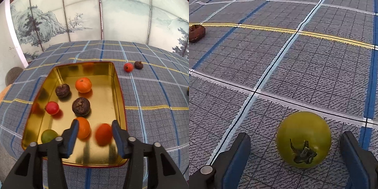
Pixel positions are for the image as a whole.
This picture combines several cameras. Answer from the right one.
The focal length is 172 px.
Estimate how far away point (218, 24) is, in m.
0.270
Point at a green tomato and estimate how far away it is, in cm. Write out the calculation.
Pixel: (304, 138)
Endpoints: (275, 140), (331, 140)
Size in pixels = 331 - 275 = 56 px
True size ≈ 3.5 cm
Depth = focal length × true size / size in pixels = 172 × 3.5 / 56 = 10.8 cm
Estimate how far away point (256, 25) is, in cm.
24.6
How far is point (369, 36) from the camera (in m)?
0.209
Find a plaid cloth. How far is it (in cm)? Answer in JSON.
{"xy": [323, 58], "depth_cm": 18.6}
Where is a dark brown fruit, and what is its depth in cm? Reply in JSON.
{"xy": [194, 33], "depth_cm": 23.2}
